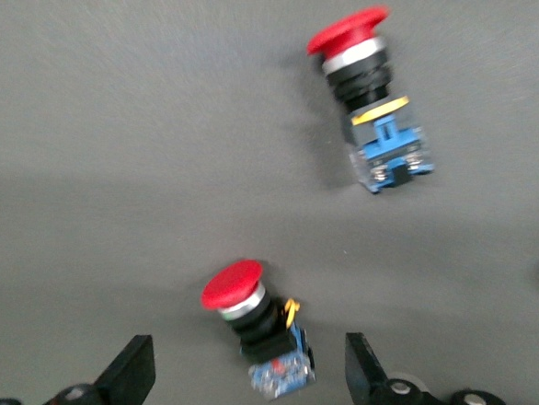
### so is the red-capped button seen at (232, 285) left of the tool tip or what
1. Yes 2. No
1

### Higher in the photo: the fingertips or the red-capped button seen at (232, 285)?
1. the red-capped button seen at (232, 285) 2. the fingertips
1

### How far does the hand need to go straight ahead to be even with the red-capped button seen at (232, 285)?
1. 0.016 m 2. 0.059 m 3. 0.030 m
3

